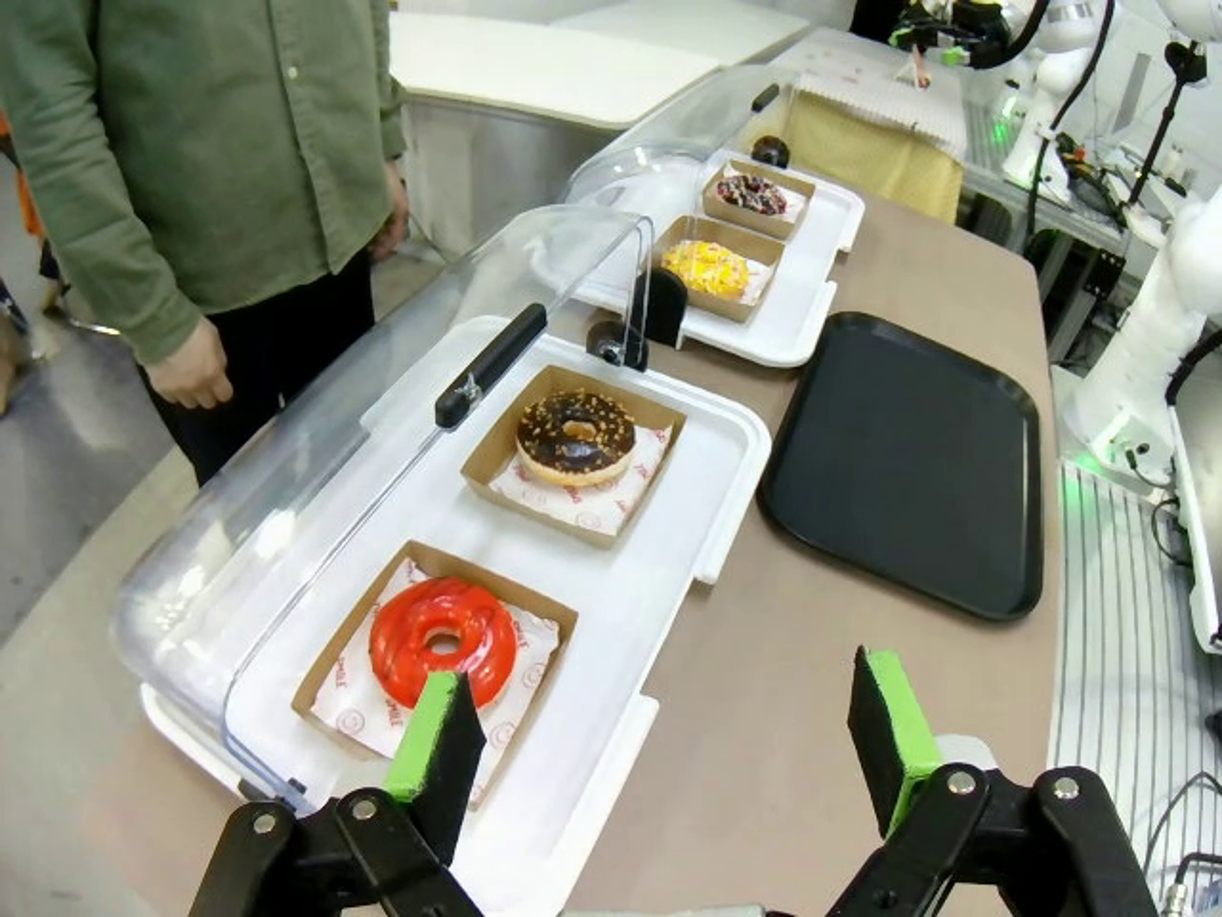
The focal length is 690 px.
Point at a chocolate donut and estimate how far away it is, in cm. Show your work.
Location: (575, 434)
Opposite edges: (516, 438), (634, 438)
Apparent size = 634 − 516 = 118 px
True size ≈ 9.3 cm
Depth = focal length × true size ÷ apparent size = 690 × 9.3 ÷ 118 = 54.4 cm
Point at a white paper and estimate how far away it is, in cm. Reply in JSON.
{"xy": [354, 705], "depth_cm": 40.0}
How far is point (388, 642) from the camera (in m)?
0.40
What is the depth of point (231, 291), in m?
0.66
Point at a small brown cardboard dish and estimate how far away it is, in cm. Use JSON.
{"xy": [493, 453], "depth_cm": 52.3}
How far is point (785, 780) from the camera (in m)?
0.40
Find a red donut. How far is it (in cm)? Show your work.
Location: (447, 606)
Opposite edges: (369, 644), (516, 640)
Apparent size = √((516 − 369)² + (644 − 640)²) = 147 px
True size ≈ 9.1 cm
Depth = focal length × true size ÷ apparent size = 690 × 9.1 ÷ 147 = 42.7 cm
